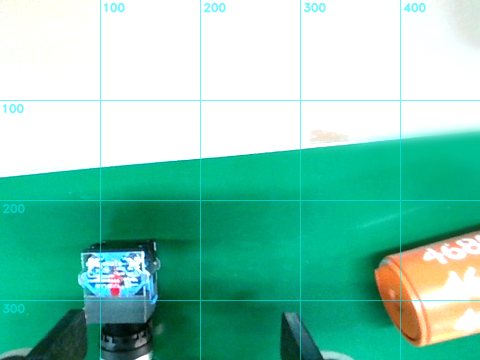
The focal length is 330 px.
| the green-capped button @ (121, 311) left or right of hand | left |
